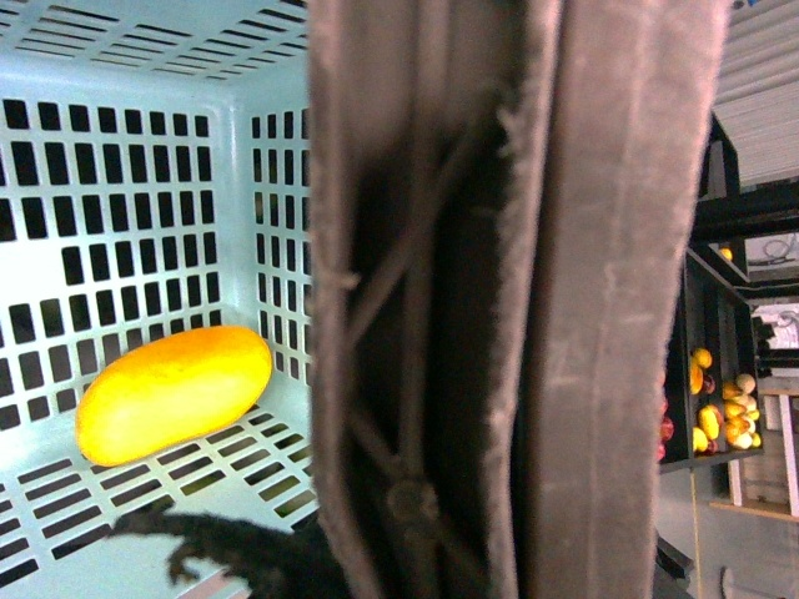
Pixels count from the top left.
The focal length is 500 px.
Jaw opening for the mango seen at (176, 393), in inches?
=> 2.5 inches
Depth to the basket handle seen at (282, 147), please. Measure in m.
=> 0.292 metres
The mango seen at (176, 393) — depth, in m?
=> 0.285 metres
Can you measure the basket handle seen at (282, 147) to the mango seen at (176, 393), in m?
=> 0.155 metres
